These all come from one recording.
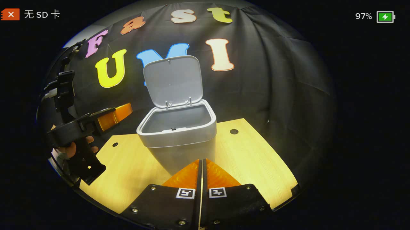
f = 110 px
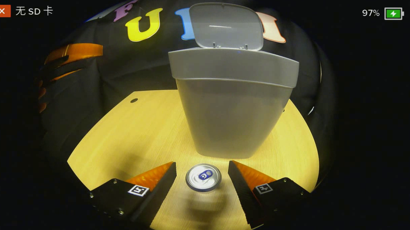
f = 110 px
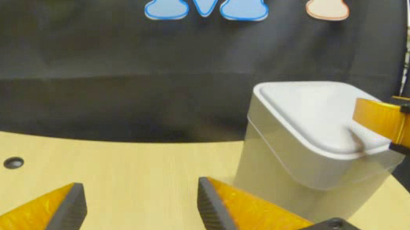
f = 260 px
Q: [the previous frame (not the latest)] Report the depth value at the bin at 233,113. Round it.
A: 15 centimeters
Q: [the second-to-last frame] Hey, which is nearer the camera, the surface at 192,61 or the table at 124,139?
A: the surface at 192,61
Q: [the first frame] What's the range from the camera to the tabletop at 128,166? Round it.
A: 36 centimeters
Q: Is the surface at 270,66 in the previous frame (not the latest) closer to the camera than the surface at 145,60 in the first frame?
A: yep
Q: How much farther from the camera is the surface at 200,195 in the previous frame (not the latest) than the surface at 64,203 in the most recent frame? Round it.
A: 6 centimeters
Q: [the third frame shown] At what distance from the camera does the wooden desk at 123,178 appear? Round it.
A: 59 centimeters
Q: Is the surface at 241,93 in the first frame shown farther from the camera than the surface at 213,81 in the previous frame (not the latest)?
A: yep
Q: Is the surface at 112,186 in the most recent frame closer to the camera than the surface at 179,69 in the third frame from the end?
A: nope
